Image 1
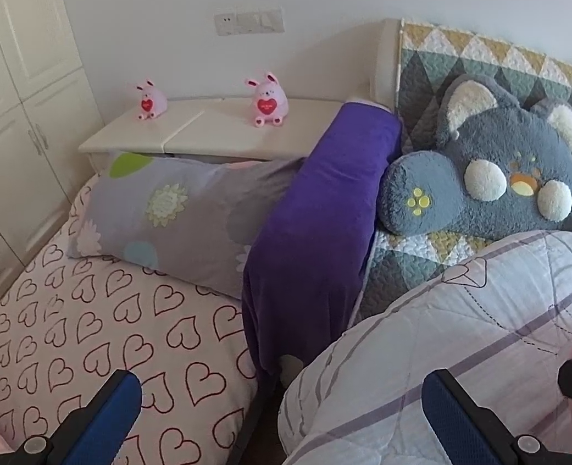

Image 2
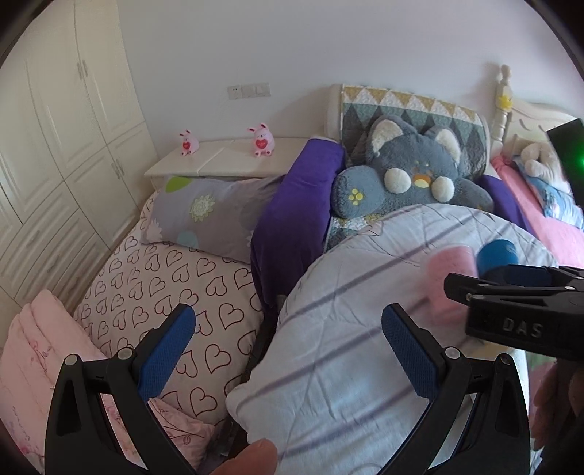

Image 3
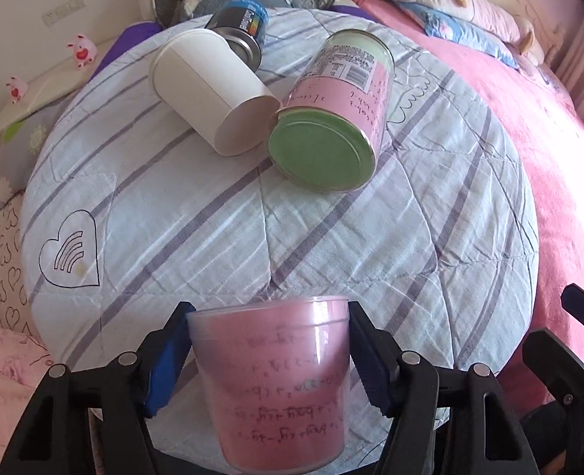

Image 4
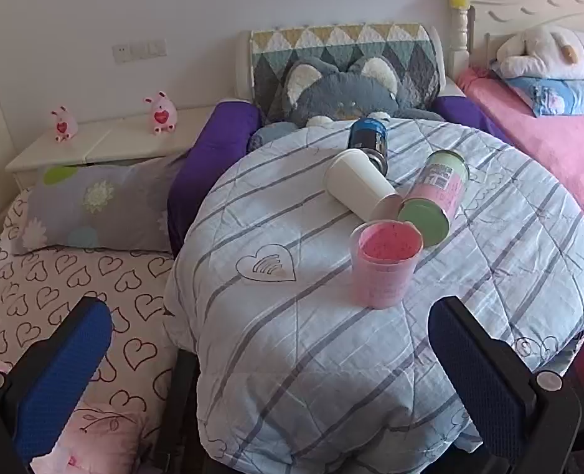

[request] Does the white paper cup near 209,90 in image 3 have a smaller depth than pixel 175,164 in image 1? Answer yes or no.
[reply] Yes
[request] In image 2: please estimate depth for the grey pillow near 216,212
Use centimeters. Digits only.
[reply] 84.9
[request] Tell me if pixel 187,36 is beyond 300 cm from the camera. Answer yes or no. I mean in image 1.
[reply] No
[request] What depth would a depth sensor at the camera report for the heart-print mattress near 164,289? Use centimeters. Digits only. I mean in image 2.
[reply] 78.2
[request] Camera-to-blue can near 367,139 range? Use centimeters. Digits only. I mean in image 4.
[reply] 54.3
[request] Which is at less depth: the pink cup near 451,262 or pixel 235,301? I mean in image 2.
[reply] pink cup near 451,262
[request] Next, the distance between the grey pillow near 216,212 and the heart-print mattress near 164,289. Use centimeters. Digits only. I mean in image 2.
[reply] 37.0
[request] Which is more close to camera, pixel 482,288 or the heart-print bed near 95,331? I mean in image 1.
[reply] pixel 482,288
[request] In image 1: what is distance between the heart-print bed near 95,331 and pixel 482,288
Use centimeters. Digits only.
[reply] 82.5
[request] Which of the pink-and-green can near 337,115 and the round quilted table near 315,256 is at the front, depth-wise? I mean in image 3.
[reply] pink-and-green can
